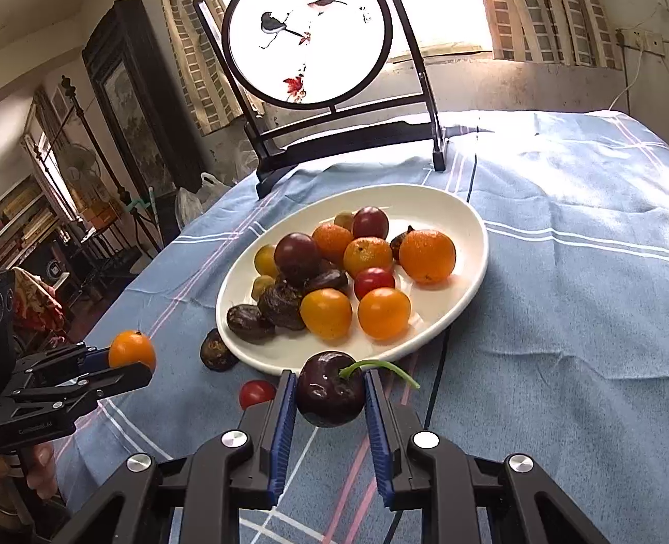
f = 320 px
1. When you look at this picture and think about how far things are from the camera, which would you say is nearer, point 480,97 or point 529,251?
Point 529,251.
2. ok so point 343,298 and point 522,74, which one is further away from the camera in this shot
Point 522,74.
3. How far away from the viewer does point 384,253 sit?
26.7 cm.
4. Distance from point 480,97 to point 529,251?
98.5 cm.
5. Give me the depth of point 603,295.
18.2 cm.
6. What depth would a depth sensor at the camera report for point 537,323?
18.7 cm.
